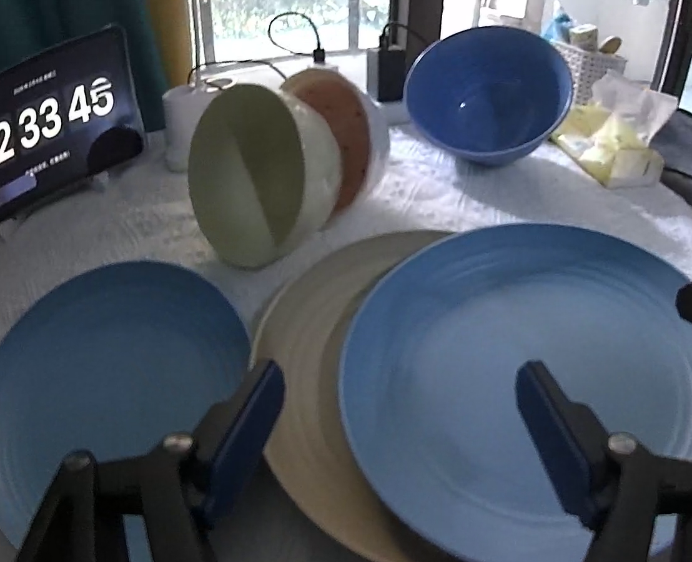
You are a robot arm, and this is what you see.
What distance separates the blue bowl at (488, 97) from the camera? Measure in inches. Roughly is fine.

Somewhere near 15 in.

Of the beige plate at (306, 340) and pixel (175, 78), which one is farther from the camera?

Probably pixel (175, 78).

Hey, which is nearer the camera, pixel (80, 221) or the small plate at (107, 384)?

The small plate at (107, 384) is closer.

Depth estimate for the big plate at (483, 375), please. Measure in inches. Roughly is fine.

It's roughly 7 in from the lens.

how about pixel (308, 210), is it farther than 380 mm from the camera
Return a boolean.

False

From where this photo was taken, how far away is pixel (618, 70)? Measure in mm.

401 mm or so.

